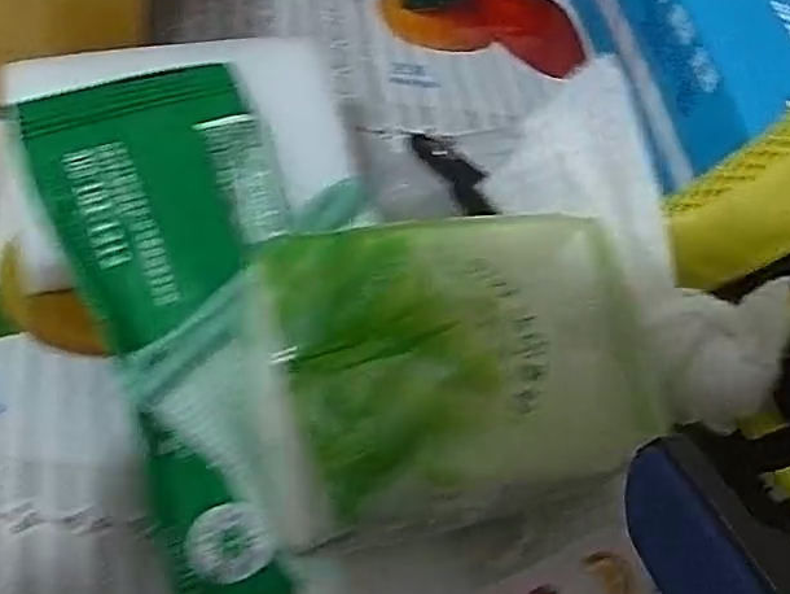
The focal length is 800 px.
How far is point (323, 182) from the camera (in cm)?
18.4
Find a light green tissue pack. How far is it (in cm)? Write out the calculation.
Pixel: (442, 368)
Endpoints: (423, 222), (471, 523)
Span in the image = √((471 − 423)² + (523 − 222)²) = 305 px
Physical span ≈ 5.4 cm
Distance from the camera = focal length × physical span / span in the image = 800 × 5.4 / 305 = 14.2 cm
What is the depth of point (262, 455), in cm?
13.7
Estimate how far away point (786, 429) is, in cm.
15.1
